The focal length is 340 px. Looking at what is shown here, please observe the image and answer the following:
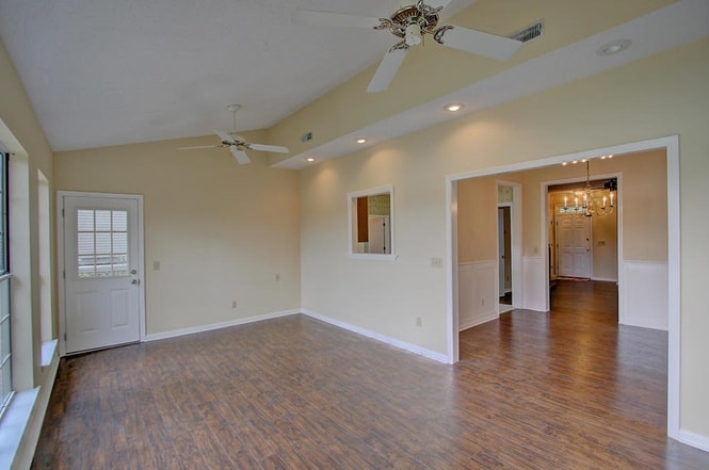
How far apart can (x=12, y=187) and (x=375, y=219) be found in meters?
4.85

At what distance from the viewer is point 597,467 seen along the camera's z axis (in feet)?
7.07

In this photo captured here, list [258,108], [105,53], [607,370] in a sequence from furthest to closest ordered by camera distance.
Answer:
1. [258,108]
2. [607,370]
3. [105,53]

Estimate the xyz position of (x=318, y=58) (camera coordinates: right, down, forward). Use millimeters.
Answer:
(-362, -1765, 3383)

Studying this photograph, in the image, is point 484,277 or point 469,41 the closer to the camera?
point 469,41

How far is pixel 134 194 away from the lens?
4871 mm

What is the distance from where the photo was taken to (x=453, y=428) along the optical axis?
8.62 ft

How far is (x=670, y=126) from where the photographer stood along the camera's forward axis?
7.98ft

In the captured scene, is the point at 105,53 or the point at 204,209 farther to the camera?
the point at 204,209

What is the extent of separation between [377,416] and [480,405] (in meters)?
0.91

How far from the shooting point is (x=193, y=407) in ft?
9.97

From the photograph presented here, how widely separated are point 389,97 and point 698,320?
3167mm

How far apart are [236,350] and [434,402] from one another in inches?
108

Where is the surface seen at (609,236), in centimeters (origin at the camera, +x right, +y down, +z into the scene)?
(764, 3, 1017)

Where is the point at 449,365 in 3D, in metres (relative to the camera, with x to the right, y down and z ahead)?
(1.09, 1.49, 3.89)

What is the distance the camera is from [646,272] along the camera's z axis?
525 centimetres

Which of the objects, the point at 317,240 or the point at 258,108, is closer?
the point at 258,108

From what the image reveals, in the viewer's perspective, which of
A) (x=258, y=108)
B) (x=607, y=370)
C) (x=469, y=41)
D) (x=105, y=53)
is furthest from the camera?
(x=258, y=108)

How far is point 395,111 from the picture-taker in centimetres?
361

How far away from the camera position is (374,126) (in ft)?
13.1

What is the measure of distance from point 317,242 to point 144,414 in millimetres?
3719

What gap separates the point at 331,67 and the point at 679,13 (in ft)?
9.25

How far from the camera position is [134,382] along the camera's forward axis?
358 centimetres
